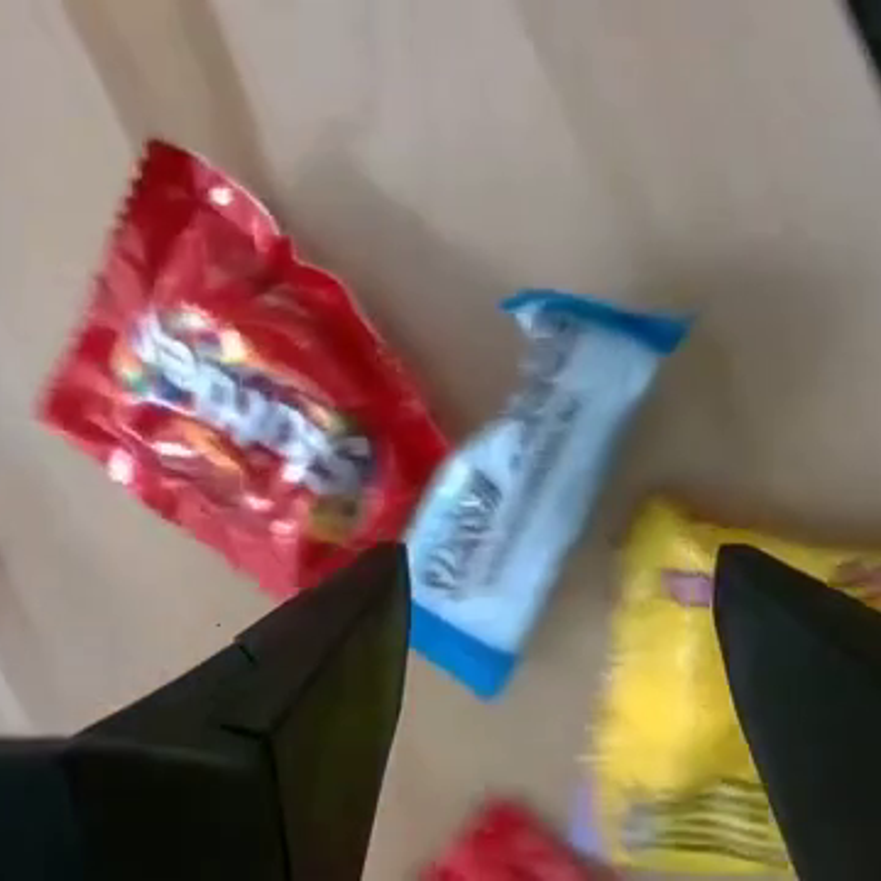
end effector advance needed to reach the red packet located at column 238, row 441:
2.2in.
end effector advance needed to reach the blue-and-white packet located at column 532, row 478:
1.2in.
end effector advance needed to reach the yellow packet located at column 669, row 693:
1.2in.
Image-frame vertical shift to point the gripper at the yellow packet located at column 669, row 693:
Down.
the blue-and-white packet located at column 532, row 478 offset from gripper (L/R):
0.2in to the left.
